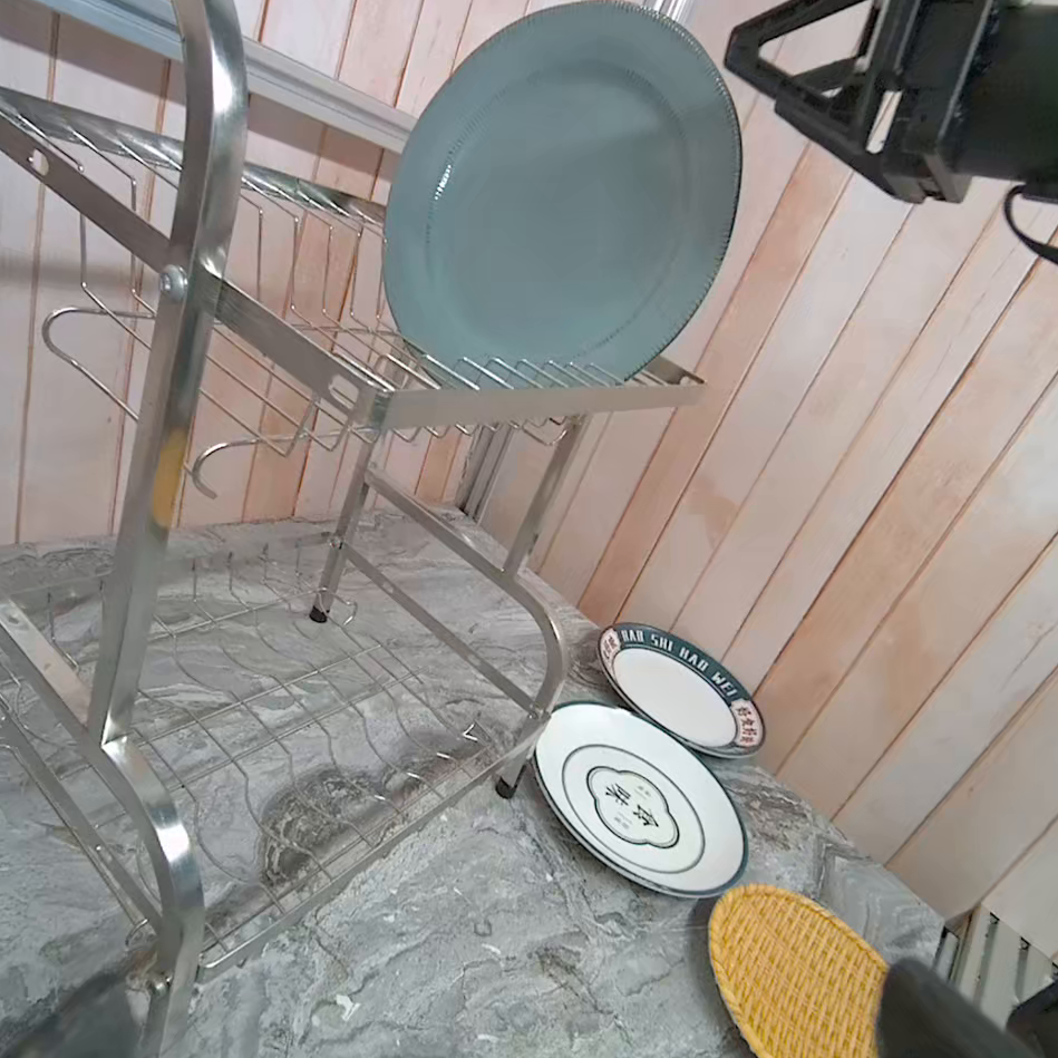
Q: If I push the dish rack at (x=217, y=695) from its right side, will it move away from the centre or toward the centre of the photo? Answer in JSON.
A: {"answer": "away from the centre"}
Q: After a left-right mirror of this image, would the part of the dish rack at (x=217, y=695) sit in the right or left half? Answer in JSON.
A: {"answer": "right"}
